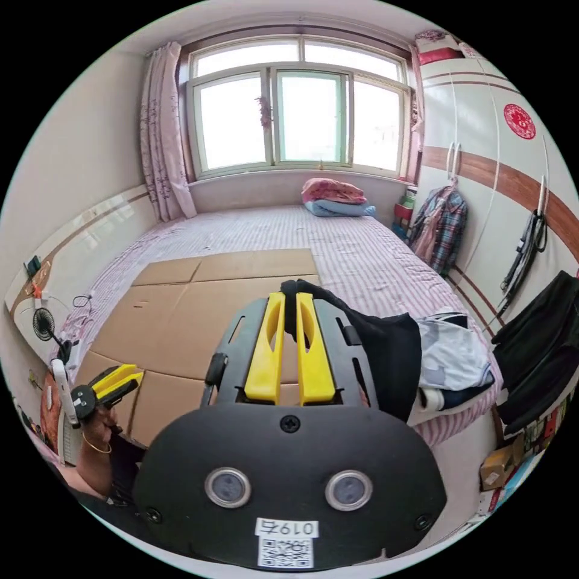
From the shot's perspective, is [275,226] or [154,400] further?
[275,226]

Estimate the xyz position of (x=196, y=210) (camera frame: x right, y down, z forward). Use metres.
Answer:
(-1.299, -1.140, 1.975)

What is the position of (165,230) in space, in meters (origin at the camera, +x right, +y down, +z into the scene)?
(-1.480, -0.738, 1.598)

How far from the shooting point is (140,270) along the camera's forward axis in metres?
1.04

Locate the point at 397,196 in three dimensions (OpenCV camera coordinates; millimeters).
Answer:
(1632, -1473, 2028)

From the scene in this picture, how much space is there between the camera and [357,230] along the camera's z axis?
137.8 centimetres

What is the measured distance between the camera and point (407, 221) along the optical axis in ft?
6.59

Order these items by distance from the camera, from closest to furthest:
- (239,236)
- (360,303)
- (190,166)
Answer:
(360,303)
(239,236)
(190,166)

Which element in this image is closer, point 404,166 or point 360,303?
point 360,303

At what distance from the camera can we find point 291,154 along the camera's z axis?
1927 mm

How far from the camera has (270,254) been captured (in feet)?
3.42

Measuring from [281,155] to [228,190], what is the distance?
91.0 cm

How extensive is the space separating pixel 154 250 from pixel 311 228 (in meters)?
1.48

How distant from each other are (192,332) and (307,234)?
1073 millimetres

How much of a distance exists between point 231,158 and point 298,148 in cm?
96.1

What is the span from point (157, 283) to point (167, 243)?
0.73 meters

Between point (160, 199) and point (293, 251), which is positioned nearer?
point (293, 251)

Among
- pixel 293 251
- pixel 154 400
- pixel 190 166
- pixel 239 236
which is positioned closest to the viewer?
pixel 154 400

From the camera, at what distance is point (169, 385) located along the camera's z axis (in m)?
0.44

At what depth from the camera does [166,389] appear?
42.6 cm

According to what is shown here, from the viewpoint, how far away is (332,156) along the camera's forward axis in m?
1.95

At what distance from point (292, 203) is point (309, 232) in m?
1.00

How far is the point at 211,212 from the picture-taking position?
1.98m
